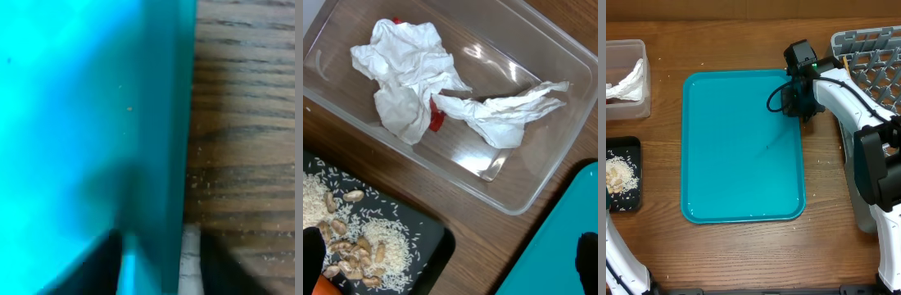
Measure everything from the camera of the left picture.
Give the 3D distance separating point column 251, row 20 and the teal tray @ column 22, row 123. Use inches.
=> 3.2 inches
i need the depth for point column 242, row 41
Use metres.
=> 0.081 metres
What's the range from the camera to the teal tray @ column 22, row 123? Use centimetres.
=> 9.2 centimetres
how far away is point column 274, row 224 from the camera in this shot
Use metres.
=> 0.092 metres
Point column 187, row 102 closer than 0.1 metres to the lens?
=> yes
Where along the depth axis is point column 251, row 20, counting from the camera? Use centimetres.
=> 7.9 centimetres
